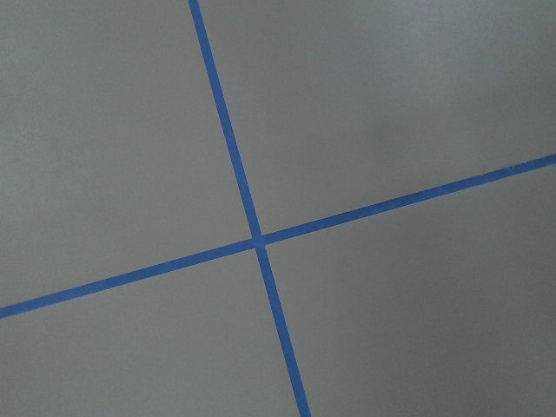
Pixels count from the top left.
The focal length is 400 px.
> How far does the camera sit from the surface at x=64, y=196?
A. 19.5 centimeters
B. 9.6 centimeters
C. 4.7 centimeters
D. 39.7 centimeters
D
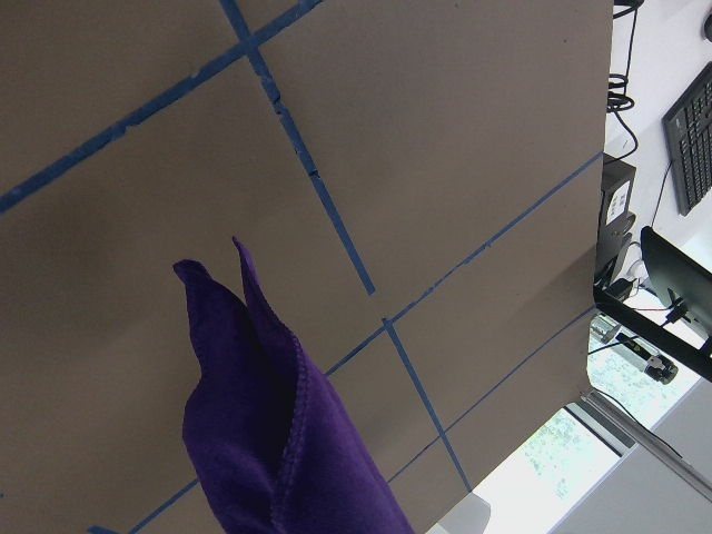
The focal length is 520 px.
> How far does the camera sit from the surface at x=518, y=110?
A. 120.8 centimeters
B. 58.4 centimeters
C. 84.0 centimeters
B
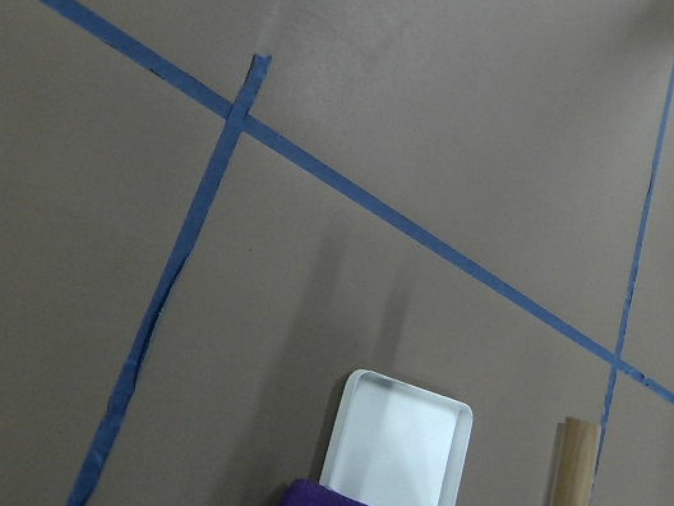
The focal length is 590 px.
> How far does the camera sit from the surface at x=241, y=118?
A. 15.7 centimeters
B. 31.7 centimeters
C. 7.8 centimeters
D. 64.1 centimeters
B
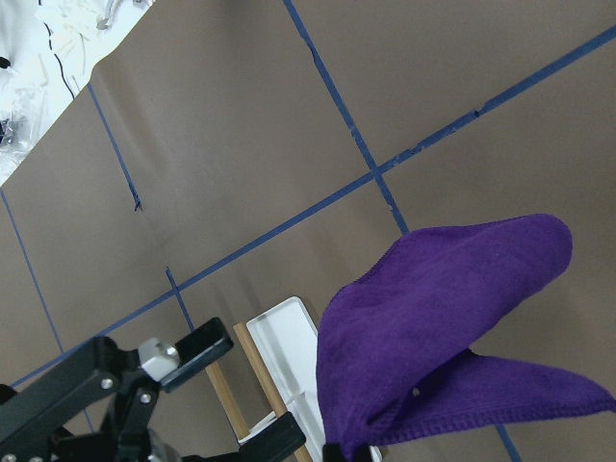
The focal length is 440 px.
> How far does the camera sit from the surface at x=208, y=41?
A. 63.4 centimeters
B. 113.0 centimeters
A
